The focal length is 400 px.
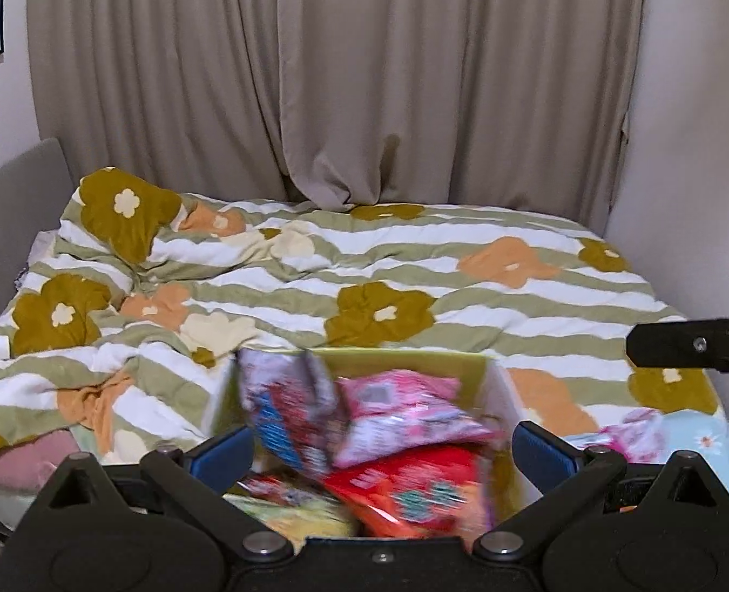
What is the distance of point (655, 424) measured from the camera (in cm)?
36.2

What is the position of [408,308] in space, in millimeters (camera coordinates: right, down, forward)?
(96, 28, 880)

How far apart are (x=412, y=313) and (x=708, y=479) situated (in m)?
0.805

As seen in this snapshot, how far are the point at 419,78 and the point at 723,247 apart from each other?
104.5cm

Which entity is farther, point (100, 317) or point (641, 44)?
point (641, 44)

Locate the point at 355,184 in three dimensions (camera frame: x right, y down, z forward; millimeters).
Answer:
(-32, -369, 1299)

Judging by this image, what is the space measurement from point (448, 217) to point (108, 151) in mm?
1222

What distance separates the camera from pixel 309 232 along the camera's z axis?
1.094m

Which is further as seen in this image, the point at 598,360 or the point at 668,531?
the point at 598,360

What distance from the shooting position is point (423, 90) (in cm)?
115.1

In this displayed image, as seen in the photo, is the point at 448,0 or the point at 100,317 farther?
the point at 448,0

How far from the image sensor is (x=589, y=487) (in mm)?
70

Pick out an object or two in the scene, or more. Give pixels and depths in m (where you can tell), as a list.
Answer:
- yellow-green packet (294, 512): 0.235 m
- open box (407, 361)
- flowered striped duvet (445, 296): 0.901 m
- pink packet (402, 415): 0.276 m
- purple packet (283, 404): 0.250 m
- red packet (418, 496): 0.221 m

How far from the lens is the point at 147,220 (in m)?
0.949

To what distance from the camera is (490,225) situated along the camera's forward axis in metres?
1.146

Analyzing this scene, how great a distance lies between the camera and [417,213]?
4.036 feet

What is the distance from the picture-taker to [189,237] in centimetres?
99.6

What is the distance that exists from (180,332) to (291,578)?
84.5 cm
